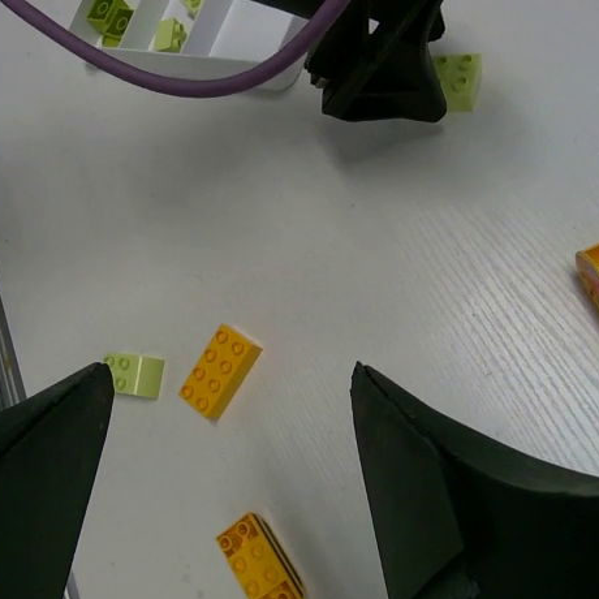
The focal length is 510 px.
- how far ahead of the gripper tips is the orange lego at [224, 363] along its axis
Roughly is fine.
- 13 centimeters
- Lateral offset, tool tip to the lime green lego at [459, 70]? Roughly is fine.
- 14 centimeters right
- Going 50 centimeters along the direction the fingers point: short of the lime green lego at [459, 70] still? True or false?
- false
